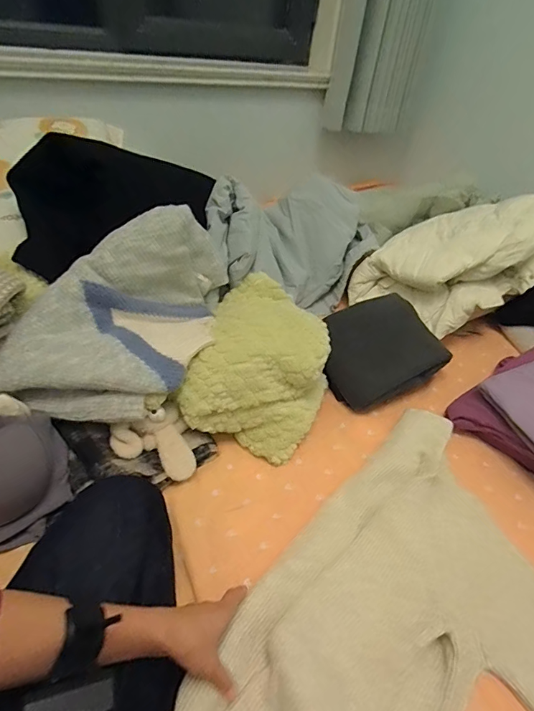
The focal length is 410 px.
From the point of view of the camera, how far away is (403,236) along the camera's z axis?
3.323ft

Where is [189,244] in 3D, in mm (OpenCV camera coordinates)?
(-145, -210, 775)

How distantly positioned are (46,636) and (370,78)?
55.93 inches

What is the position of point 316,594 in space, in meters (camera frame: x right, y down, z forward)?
(0.064, 0.309, 0.533)

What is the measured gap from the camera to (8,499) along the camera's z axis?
54.1 cm

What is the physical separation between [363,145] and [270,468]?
3.731 feet

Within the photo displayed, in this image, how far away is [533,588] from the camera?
22.69 inches

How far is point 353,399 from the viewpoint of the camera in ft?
2.54

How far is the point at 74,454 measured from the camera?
2.079ft

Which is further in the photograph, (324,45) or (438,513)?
(324,45)

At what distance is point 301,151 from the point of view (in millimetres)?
1364

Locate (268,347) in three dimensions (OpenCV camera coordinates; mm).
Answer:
(3, -12, 675)

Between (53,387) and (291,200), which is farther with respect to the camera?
(291,200)

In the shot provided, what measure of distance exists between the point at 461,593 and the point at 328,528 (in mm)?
193

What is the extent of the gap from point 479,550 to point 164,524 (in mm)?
460

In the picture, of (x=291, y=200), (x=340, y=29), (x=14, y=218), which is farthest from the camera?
(x=340, y=29)

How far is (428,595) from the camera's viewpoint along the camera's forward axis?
0.55 m

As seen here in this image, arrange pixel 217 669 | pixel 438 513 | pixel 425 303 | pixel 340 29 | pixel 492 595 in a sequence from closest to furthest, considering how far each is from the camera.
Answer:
pixel 217 669
pixel 492 595
pixel 438 513
pixel 425 303
pixel 340 29

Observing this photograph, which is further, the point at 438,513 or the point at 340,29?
the point at 340,29

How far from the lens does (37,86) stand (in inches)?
37.51

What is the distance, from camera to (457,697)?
0.48m

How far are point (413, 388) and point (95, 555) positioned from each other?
65.4cm

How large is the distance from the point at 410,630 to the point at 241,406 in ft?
1.23
